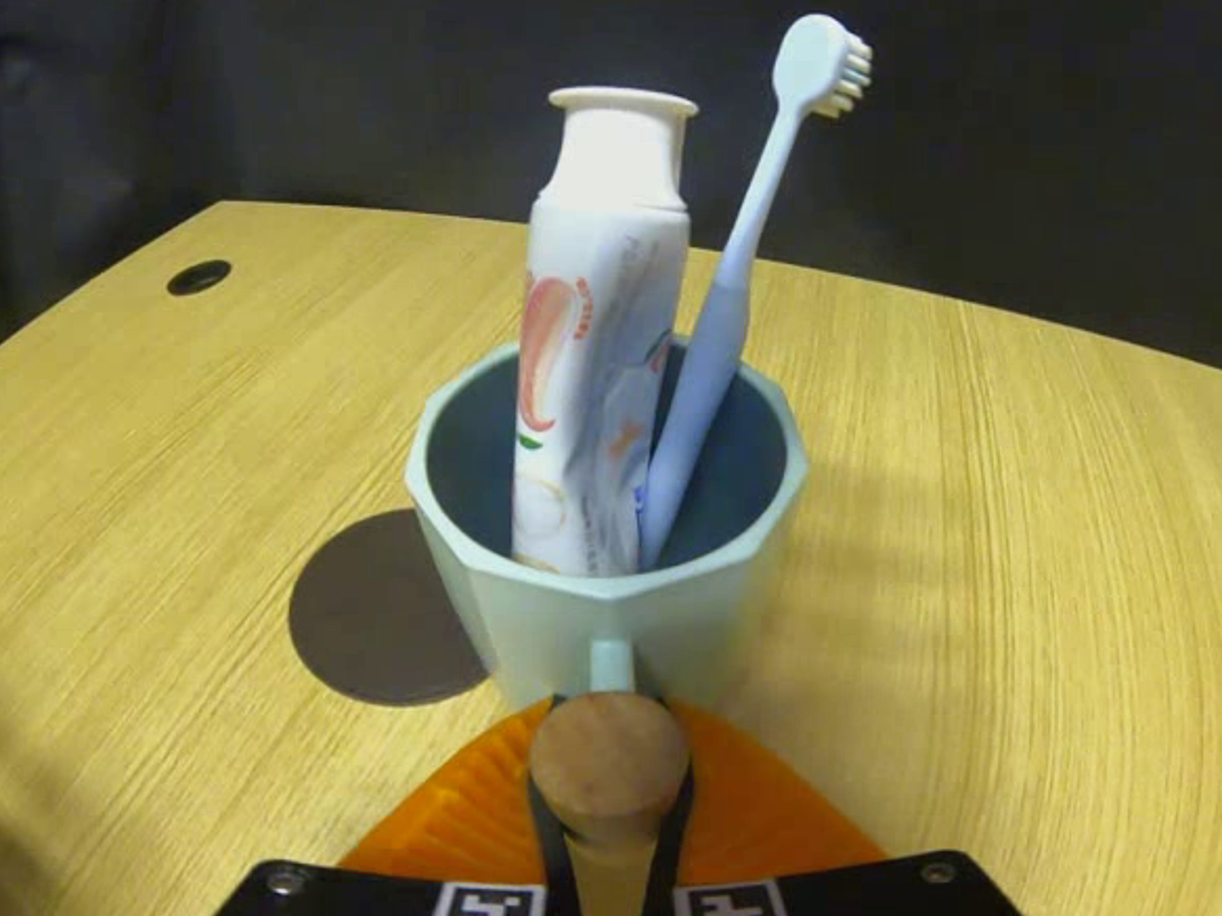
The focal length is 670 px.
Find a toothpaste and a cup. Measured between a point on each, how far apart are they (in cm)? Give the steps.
Toothpaste: at (606, 225), depth: about 11.2 cm
Cup: at (644, 629), depth: about 11.6 cm
Gap across the image: about 8.2 cm
Depth gap = 11.6 - 11.2 = 0.4 cm
Total distance = sqrt(gap across the image^2 + depth gap^2) = sqrt(8.2^2 + 0.4^2) = 8.2 cm
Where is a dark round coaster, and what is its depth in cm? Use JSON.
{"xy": [374, 623], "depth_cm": 19.8}
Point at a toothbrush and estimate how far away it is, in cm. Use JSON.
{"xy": [820, 74], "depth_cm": 10.8}
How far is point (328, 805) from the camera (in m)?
0.14
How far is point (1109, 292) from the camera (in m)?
0.32
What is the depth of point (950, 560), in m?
0.20
